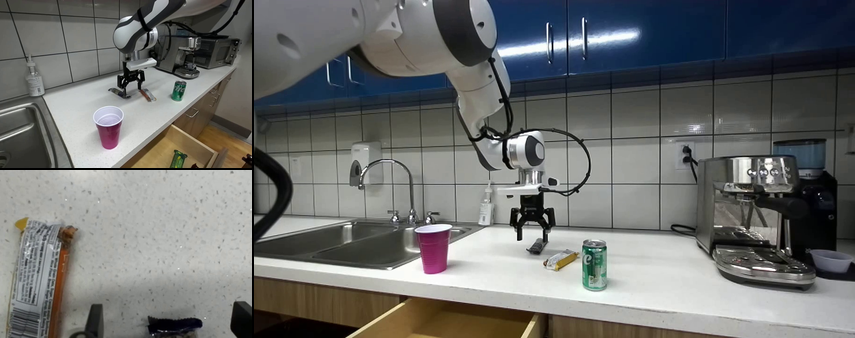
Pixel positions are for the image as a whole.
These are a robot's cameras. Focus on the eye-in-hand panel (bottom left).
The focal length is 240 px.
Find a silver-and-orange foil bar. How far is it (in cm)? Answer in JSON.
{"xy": [36, 281], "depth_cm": 18.5}
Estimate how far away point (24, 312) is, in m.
0.192
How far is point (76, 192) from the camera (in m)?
0.194
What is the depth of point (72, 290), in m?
0.213
